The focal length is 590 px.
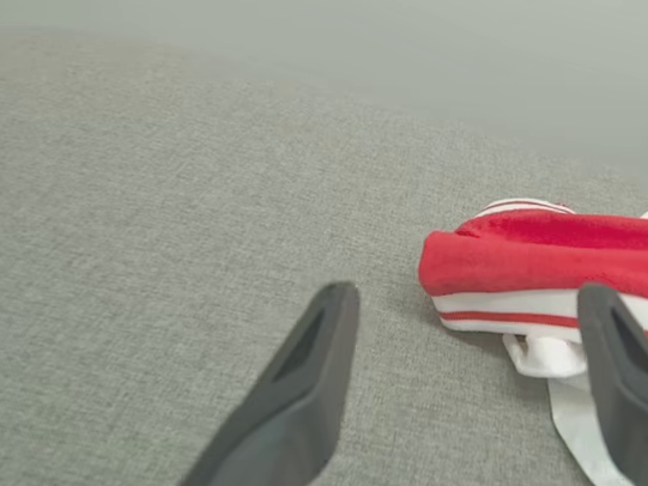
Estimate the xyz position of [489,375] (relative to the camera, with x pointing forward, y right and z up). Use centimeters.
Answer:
(20.0, 5.7, -4.7)

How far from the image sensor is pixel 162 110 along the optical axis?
13.43 inches

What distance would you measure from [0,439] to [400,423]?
109mm

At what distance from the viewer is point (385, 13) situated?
0.65 meters

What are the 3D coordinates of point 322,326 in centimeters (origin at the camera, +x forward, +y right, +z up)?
(9.2, 0.0, -1.3)

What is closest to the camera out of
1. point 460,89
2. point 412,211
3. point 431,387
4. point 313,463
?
point 313,463

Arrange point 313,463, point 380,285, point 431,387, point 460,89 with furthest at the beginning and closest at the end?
point 460,89
point 380,285
point 431,387
point 313,463

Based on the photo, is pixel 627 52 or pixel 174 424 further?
pixel 627 52

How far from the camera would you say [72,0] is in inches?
30.74

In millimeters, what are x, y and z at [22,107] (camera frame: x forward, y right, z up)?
(332, -143, 66)

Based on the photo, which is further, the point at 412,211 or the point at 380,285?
the point at 412,211

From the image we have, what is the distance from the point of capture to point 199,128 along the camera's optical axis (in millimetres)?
327

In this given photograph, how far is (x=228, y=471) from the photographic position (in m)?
0.07

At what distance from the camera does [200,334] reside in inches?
8.38

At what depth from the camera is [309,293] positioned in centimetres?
22.9

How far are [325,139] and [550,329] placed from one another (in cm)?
18.5

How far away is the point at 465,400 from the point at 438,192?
0.430ft

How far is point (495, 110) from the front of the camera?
667 millimetres

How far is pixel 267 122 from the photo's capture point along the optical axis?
13.37 inches

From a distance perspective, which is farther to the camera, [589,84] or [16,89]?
[589,84]

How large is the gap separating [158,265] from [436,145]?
17.3 centimetres

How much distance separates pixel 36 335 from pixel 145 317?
0.03 metres

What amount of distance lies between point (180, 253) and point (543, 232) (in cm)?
13.8
